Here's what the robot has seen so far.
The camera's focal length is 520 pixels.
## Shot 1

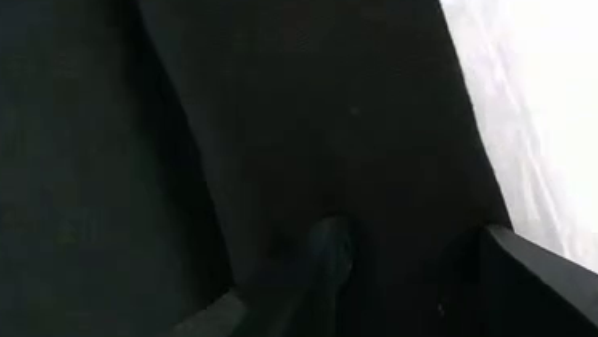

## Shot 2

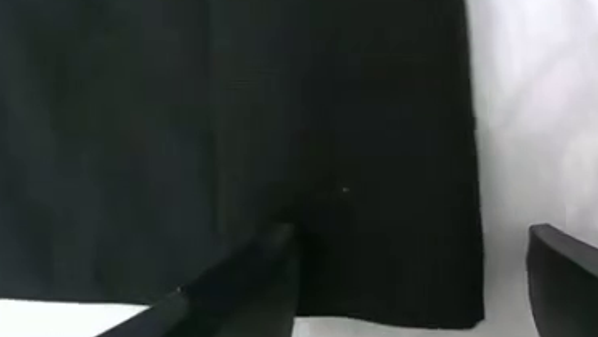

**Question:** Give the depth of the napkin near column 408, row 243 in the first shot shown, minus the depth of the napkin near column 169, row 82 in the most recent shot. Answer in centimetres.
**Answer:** -2.7 cm

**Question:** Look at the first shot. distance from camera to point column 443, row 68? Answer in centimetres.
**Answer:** roughly 11.1 cm

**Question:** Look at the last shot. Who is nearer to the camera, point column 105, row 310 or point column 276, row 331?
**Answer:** point column 276, row 331

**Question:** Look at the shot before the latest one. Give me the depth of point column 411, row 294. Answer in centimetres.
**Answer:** roughly 11.2 cm

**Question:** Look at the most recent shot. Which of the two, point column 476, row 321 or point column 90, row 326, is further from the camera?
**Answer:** point column 90, row 326

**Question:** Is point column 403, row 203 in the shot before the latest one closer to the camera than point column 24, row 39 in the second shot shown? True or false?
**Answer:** true

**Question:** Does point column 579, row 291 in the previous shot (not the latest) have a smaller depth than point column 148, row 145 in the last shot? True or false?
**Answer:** true

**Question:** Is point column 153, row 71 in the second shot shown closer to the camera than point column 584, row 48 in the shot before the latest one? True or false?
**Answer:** false

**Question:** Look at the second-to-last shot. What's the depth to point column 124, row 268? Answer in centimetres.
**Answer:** roughly 12.9 cm

